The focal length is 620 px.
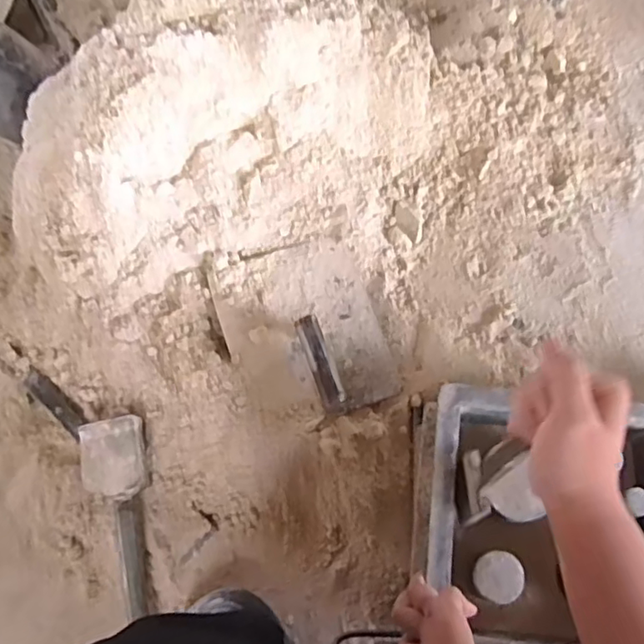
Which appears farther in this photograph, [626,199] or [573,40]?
[573,40]

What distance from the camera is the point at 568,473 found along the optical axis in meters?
0.337

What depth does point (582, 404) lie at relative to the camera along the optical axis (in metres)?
0.332

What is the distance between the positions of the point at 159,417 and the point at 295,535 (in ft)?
0.629

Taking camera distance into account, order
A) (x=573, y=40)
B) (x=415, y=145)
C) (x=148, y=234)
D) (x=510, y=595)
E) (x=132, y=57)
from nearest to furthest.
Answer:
(x=510, y=595) → (x=132, y=57) → (x=148, y=234) → (x=415, y=145) → (x=573, y=40)

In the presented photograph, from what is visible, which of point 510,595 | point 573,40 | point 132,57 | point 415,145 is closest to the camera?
point 510,595

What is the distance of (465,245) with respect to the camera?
78.0 centimetres

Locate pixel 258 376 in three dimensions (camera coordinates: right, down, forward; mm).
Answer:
(-67, 61, 678)

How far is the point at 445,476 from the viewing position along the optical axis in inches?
21.90

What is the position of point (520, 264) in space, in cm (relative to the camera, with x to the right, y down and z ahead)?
(24.9, -7.1, 76.4)

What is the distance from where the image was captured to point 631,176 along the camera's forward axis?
793 mm

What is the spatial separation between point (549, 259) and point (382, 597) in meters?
0.449

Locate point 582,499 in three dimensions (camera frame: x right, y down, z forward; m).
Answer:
(0.149, 0.101, 0.337)

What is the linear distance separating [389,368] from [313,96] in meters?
0.307

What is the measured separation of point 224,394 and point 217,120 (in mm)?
291

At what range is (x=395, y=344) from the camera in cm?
71.0

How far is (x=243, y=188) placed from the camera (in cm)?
71.7

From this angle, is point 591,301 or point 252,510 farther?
point 591,301

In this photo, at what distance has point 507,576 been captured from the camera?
0.520 meters

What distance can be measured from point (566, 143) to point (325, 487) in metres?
0.538

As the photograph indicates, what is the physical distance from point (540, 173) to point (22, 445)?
0.692 meters

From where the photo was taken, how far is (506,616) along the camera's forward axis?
0.564 m

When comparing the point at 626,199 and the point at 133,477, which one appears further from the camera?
the point at 626,199
